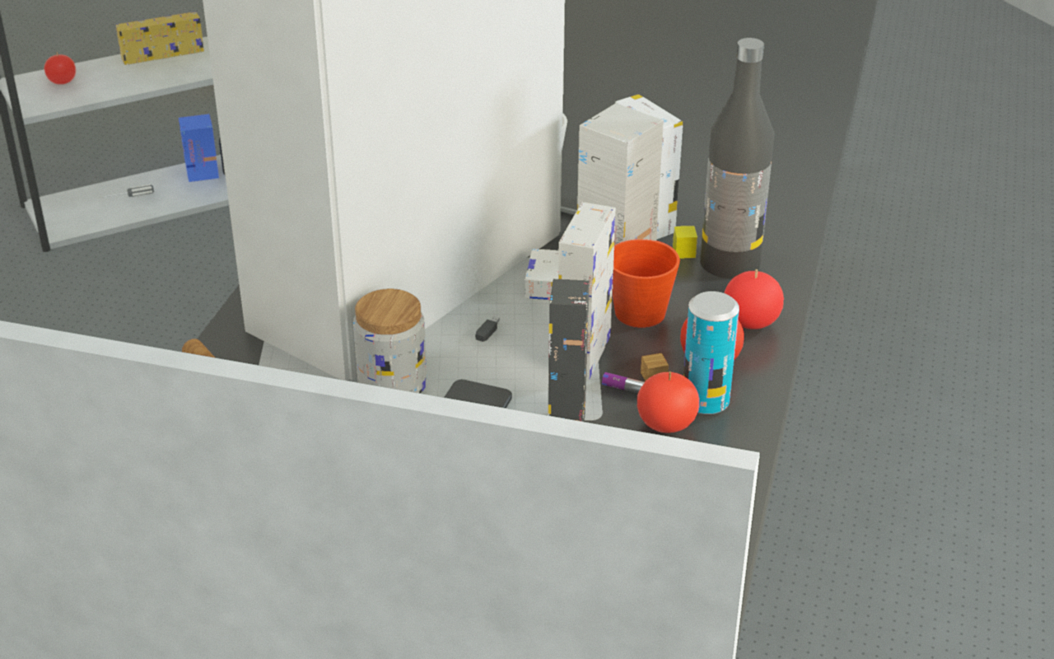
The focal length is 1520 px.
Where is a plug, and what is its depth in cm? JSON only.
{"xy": [487, 329], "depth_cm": 179.5}
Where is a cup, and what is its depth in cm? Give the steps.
Position in the image: (642, 281)
Edges: (643, 327), (647, 240)
Span in pixels = sqrt((647 - 643)^2 + (327 - 240)^2) = 87 px
Physical span ≈ 10.7 cm
Depth = focal length * physical span / span in pixels = 1520 * 10.7 / 87 = 186.9 cm
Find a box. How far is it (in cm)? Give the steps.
Position in the image: (622, 169)
Edges: (578, 172), (660, 177)
Span in pixels = sqrt((660 - 578)^2 + (177 - 172)^2) = 82 px
Physical span ≈ 10.2 cm
Depth = focal length * physical span / span in pixels = 1520 * 10.2 / 82 = 189.1 cm
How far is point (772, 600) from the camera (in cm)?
246.9
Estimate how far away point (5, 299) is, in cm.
316.8
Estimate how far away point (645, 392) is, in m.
1.634
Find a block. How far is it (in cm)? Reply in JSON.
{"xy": [685, 241], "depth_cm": 193.0}
